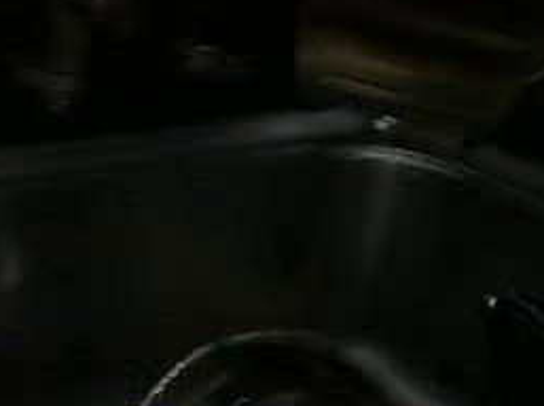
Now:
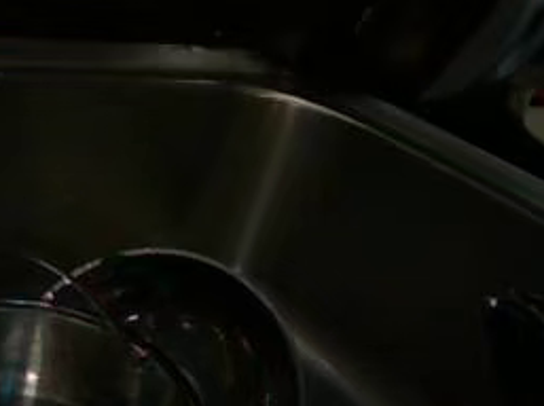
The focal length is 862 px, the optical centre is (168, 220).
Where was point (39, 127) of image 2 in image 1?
[136, 219]
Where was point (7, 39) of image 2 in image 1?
[97, 137]
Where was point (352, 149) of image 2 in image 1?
[460, 199]
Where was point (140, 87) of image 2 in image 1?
[233, 165]
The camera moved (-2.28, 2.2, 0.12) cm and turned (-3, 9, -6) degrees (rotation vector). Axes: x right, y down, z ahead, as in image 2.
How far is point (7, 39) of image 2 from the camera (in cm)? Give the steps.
Same point in image 1: (97, 137)
Lens distortion: small
Without the rotation = (97, 137) rotated by (3, -9, 6) degrees = (-31, 74)
Disparity in x = -31 − 7 = -38 px
Pixels from centre = -31 − 168 = -199 px
Depth = (focal length × move right − pixels from centre × move ahead) / disparity = (862 × (-2.28) − (-199) × 0.12) / (-38) = (-1965.36 − (-23.88)) / (-38) = -1941.48 / (-38) = 51.1 cm
